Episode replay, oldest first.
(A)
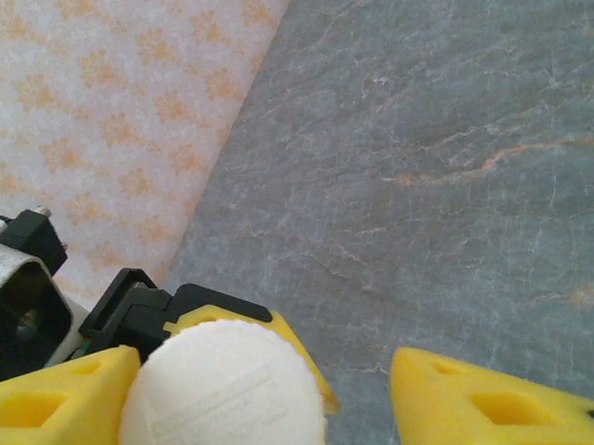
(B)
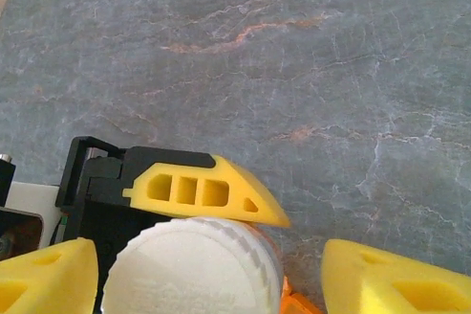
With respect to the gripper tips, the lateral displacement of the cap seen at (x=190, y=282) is 0.4cm to the left.
